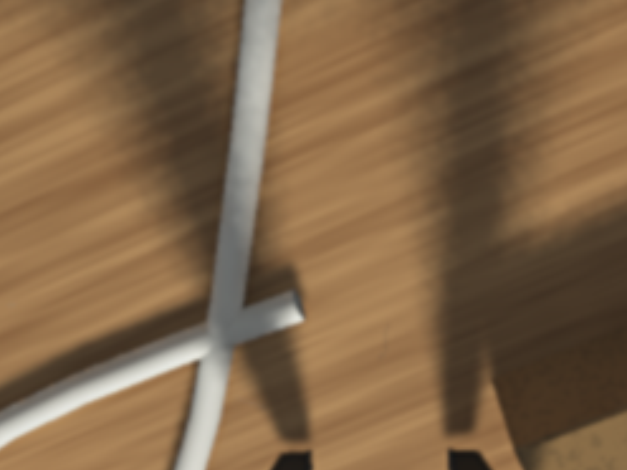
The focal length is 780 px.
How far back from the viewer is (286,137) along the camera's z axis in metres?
0.156

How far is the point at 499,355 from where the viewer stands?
0.170m

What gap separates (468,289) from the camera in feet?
0.541

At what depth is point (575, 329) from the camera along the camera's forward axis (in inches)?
6.57

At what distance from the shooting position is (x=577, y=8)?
0.144 m

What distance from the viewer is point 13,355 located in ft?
0.576
